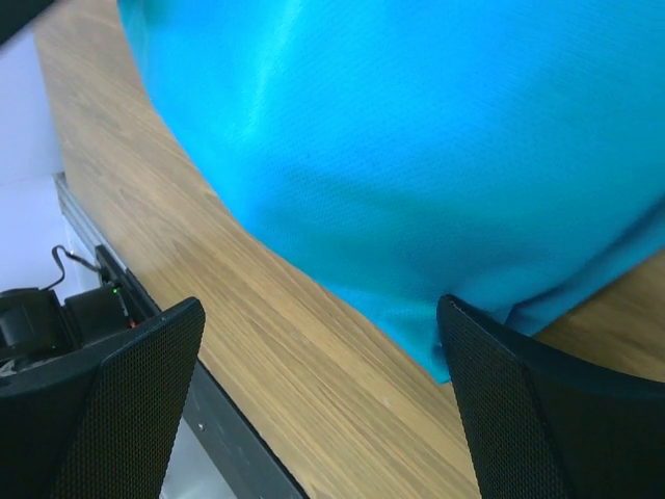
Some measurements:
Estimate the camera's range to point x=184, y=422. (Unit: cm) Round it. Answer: about 48 cm
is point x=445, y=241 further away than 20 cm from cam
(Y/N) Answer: N
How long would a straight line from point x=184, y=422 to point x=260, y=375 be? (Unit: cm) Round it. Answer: about 25 cm
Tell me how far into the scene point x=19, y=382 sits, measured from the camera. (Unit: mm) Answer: about 76 mm
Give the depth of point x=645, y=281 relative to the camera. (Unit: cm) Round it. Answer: about 10 cm
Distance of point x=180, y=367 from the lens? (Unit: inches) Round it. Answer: about 5 in
